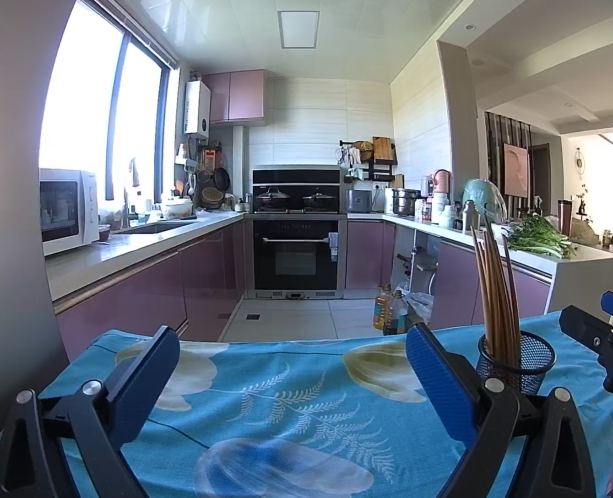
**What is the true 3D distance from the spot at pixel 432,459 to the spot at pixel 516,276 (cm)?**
86.3cm

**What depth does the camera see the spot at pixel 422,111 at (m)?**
2.125m

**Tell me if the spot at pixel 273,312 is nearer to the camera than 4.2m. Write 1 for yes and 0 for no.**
1

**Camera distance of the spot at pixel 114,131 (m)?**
1.400m

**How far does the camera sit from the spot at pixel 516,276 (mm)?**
784mm

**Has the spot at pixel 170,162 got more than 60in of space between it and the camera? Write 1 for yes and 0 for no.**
1

